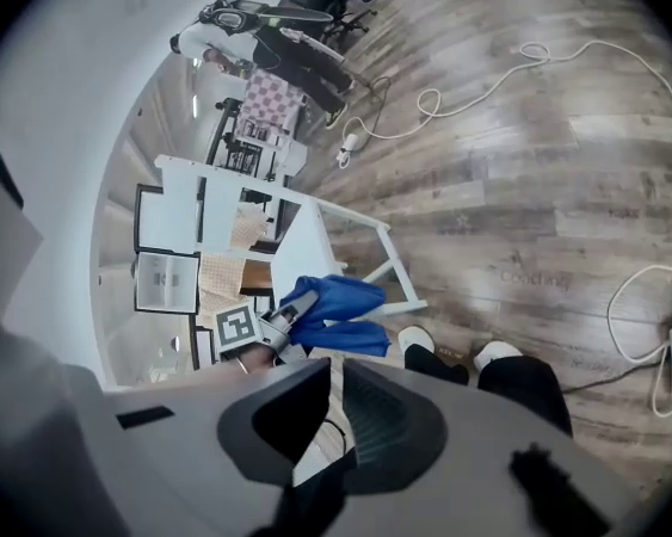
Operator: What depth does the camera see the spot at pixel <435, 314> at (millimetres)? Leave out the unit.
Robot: 600
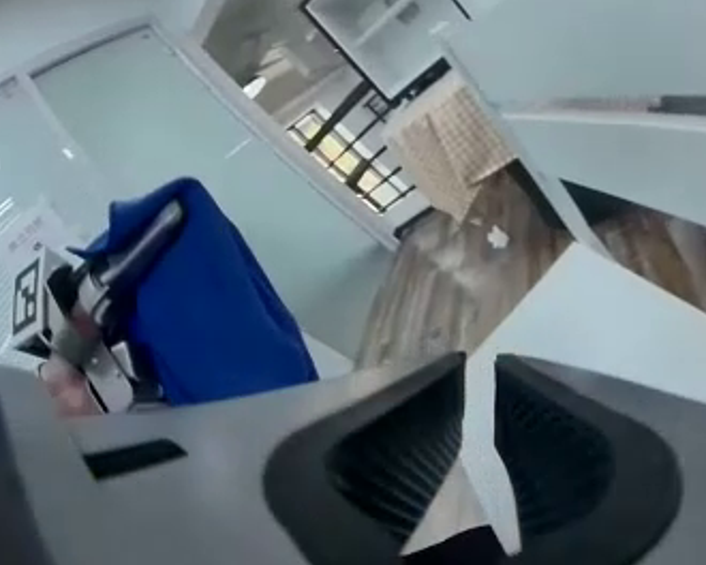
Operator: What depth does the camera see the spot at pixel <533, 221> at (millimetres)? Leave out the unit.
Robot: 1239
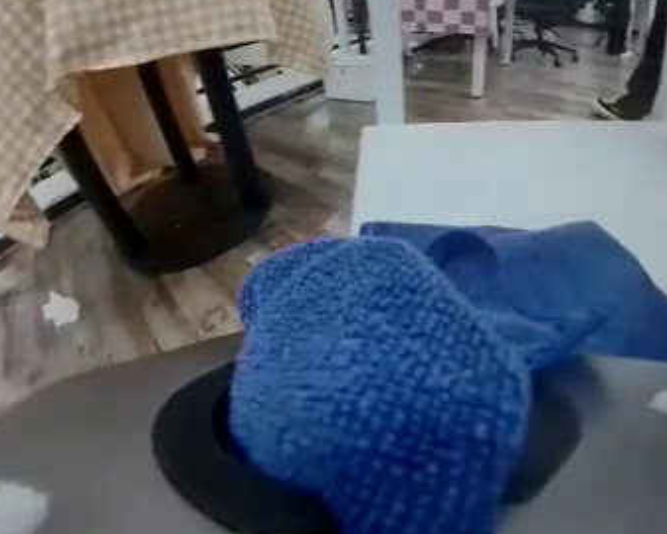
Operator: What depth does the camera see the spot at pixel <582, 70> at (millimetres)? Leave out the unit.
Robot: 1435
